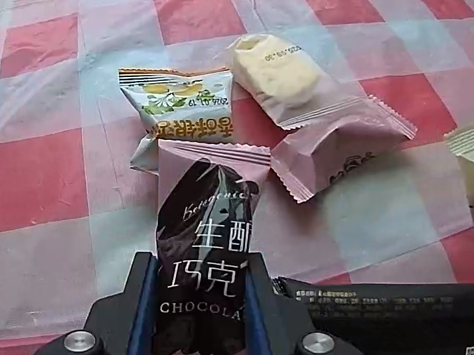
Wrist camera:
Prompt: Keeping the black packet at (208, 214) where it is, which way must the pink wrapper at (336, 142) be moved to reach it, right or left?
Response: left

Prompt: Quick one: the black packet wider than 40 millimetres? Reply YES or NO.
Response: NO

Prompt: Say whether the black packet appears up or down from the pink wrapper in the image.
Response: down

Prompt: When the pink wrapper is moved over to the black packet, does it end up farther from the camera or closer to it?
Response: closer

